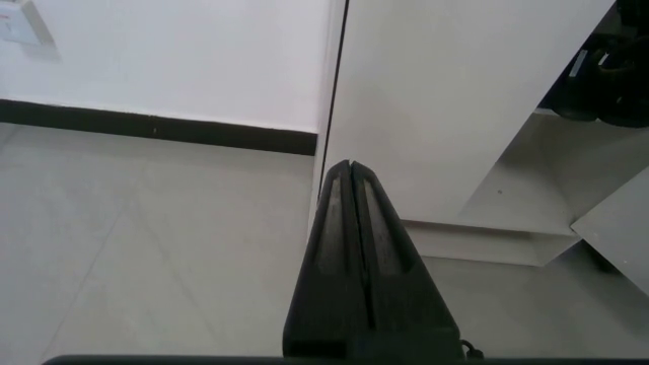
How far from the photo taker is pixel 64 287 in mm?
616

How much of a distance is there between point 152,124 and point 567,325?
1031 millimetres

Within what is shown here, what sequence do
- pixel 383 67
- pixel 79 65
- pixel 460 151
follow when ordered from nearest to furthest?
pixel 383 67
pixel 460 151
pixel 79 65

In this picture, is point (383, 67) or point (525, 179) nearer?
point (383, 67)

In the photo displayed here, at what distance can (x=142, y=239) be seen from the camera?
68.6 cm

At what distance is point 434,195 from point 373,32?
30.3 cm

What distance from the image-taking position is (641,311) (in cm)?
70.3

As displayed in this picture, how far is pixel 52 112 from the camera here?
0.798 meters

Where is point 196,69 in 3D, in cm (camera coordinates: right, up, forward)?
(-27.4, 25.7, 71.5)

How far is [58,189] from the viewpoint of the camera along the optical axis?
2.416ft

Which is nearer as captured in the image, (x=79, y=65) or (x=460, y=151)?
(x=460, y=151)

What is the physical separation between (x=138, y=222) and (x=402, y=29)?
0.647 metres

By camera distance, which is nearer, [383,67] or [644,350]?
[383,67]

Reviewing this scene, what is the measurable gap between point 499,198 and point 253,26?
59.1 cm

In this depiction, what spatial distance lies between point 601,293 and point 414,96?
683 mm

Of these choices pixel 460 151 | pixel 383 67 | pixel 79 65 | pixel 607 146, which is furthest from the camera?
pixel 79 65

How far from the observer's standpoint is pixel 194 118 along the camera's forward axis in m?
0.805

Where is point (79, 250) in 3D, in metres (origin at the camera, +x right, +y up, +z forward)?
(-0.488, -0.127, 0.660)

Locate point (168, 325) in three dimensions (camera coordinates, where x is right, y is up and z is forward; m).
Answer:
(-0.277, -0.250, 0.594)

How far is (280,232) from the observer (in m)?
0.726

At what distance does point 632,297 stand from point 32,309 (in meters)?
1.209

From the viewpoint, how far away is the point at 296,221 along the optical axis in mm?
746

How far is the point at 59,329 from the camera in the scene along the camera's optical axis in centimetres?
57.6
